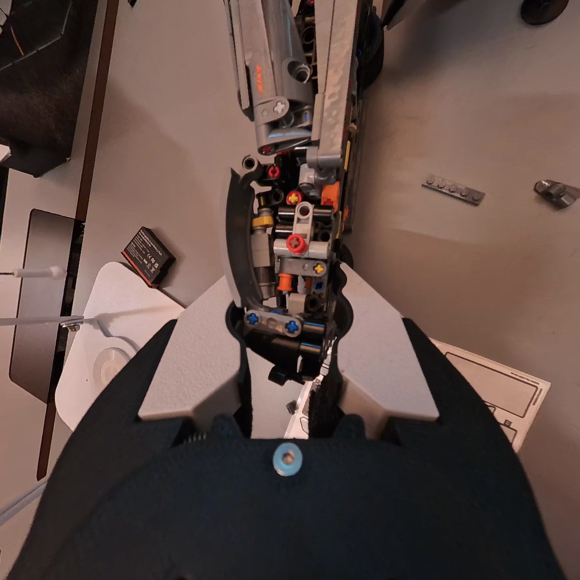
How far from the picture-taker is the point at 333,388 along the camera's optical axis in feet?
0.242

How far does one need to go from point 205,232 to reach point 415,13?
0.241m

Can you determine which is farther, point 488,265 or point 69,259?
point 69,259

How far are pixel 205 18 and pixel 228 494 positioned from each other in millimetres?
370

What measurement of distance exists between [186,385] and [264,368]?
16.6 cm

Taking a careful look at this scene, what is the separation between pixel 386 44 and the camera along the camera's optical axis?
0.188 meters

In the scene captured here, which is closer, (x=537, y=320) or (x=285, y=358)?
(x=285, y=358)

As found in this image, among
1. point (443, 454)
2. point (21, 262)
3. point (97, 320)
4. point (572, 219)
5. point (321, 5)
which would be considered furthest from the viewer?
point (21, 262)

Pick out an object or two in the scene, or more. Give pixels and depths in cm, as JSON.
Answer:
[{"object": "tabletop", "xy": [439, 251], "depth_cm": 18.0}]

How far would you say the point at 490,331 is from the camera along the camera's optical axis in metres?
0.170

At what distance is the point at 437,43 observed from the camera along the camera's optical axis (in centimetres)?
17.7

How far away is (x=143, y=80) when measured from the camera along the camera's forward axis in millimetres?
268

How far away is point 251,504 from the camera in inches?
1.70

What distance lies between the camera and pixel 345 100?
85mm

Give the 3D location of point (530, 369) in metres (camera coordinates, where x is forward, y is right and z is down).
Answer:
(0.163, 0.162, 0.053)

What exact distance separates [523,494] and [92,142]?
17.21 inches

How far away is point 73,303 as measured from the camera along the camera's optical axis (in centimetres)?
31.2

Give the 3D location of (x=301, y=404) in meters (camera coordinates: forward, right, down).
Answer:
(0.216, 0.010, 0.102)
